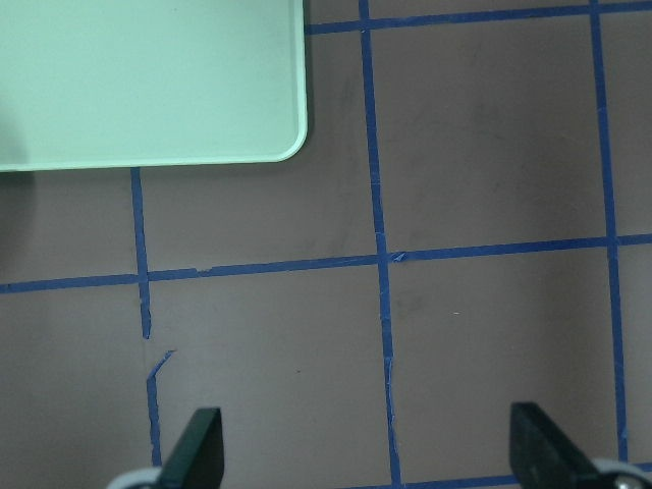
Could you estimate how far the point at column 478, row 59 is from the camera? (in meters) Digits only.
0.483
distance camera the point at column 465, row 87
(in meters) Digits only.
0.484
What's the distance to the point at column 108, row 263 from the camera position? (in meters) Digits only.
0.481
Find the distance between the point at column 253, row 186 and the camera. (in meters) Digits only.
0.482
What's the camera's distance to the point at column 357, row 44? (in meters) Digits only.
0.482
